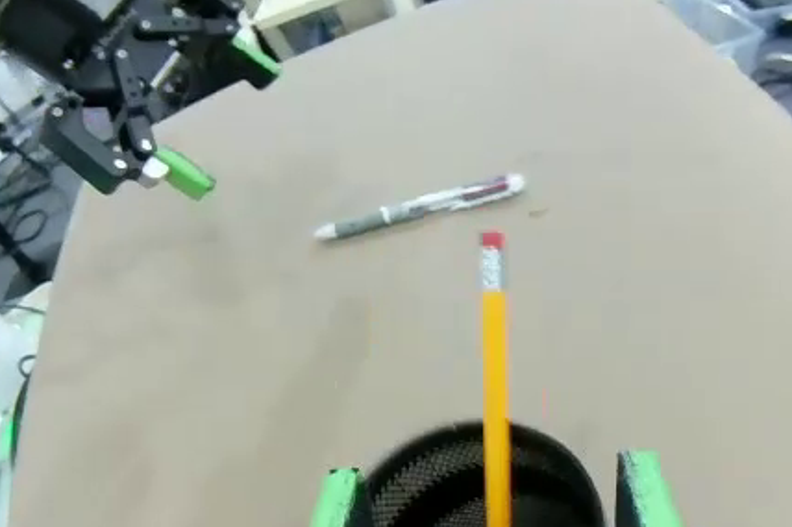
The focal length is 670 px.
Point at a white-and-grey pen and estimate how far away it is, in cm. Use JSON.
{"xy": [417, 208], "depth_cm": 42.2}
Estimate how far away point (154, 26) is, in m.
0.319
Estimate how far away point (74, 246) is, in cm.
53.8
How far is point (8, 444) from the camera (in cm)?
59.3
